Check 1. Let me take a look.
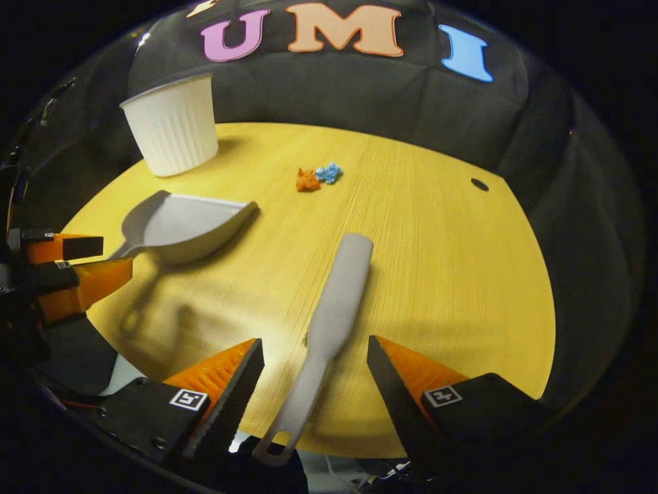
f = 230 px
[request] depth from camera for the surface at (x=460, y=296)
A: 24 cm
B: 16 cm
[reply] A: 24 cm
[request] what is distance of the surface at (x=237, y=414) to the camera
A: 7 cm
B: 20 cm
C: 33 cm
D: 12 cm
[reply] A: 7 cm
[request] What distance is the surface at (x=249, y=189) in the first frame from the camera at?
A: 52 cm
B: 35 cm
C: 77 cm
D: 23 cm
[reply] B: 35 cm
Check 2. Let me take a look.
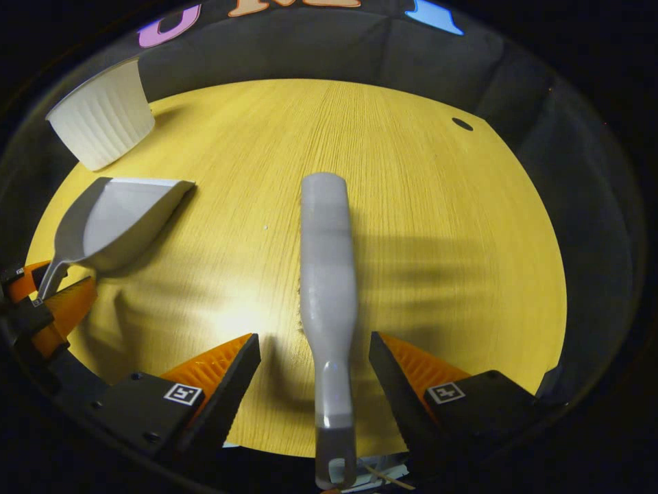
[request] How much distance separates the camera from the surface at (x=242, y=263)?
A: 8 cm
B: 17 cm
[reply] B: 17 cm
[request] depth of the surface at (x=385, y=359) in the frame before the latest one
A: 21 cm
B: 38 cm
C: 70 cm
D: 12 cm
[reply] D: 12 cm
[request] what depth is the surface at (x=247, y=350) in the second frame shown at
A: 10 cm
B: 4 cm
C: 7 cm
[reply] A: 10 cm
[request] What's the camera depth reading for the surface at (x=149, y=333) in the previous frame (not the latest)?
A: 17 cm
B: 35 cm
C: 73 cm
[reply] A: 17 cm
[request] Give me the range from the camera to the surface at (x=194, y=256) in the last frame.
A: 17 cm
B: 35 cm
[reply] A: 17 cm
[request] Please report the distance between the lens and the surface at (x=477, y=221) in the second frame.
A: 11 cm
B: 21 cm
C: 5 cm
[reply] B: 21 cm
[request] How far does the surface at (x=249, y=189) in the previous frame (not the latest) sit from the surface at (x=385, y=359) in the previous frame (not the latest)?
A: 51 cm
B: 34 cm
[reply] B: 34 cm
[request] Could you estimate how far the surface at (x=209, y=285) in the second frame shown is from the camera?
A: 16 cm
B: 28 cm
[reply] A: 16 cm
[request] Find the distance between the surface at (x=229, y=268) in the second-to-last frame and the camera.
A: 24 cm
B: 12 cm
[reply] A: 24 cm
